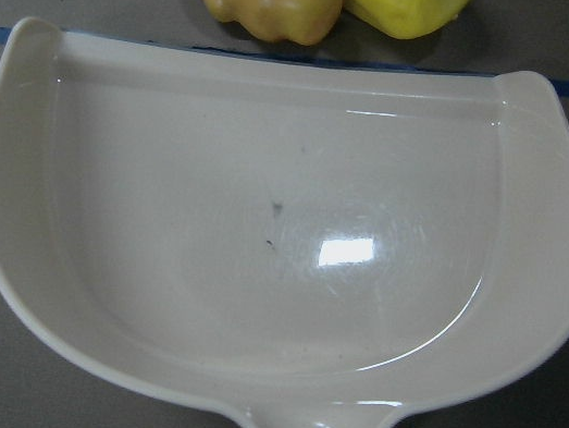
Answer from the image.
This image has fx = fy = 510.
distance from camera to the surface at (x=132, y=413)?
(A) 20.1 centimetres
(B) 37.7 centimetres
(A)
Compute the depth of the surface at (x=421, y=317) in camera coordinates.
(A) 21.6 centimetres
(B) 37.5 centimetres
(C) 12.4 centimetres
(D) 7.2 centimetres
(A)
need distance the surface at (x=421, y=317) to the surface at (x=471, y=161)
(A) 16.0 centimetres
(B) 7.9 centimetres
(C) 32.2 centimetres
(B)
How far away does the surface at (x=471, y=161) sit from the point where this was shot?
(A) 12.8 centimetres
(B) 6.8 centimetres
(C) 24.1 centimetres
(C)
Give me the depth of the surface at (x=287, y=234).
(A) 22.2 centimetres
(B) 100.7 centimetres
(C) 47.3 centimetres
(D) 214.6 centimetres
(A)
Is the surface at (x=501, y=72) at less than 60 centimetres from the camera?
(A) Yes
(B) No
(A)
